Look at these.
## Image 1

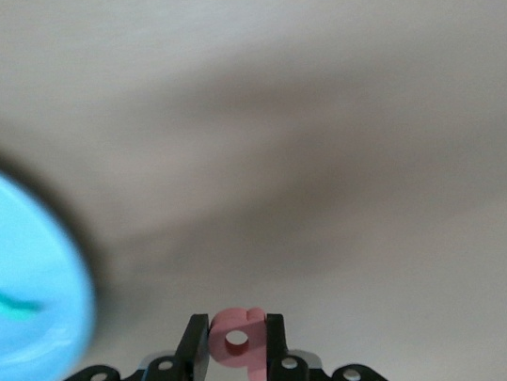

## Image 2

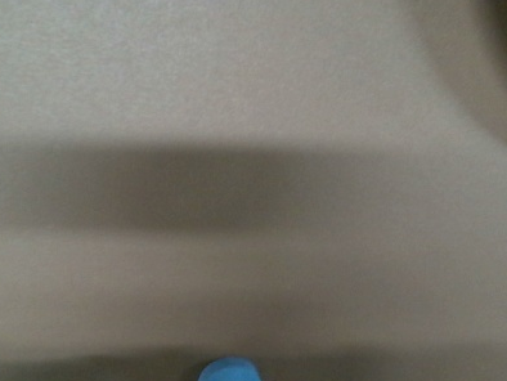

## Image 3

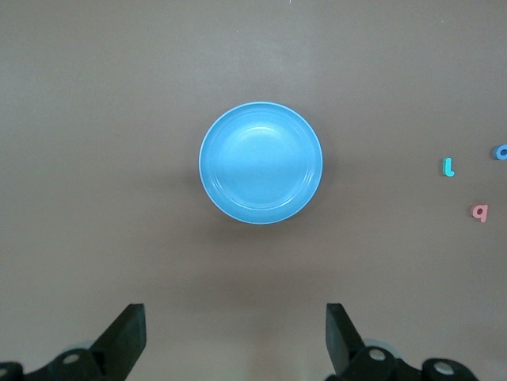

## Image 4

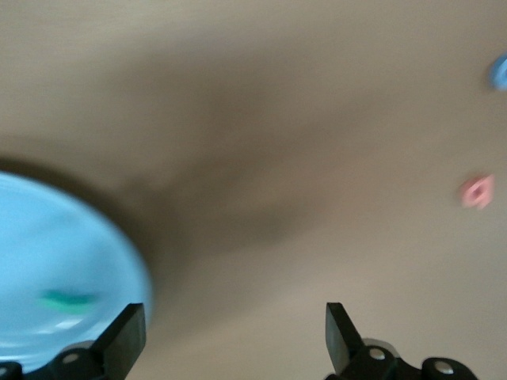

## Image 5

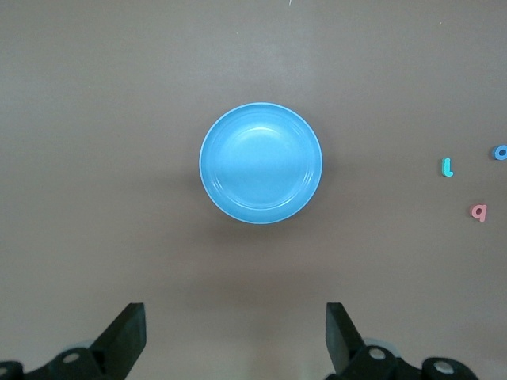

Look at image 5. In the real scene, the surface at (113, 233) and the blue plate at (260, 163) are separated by 288 mm, point to point.
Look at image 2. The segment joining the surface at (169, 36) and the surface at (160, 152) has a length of 38 mm.
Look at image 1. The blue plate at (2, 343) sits 254 mm from the camera.
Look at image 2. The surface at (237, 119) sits 172 mm from the camera.
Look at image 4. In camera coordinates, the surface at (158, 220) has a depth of 225 mm.
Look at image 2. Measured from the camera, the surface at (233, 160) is 175 mm away.
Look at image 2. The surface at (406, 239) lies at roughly 192 mm from the camera.
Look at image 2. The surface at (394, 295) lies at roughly 196 mm from the camera.
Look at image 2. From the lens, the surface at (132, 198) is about 170 mm away.
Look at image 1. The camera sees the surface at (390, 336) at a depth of 273 mm.
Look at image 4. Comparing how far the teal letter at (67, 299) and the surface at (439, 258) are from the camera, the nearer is the teal letter at (67, 299).
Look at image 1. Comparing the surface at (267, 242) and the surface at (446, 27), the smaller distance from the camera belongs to the surface at (446, 27).
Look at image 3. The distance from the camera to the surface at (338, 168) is 515 mm.
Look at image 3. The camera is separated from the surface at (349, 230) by 543 mm.
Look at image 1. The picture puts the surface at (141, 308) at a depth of 256 mm.
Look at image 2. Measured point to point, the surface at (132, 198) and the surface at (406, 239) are 104 mm apart.
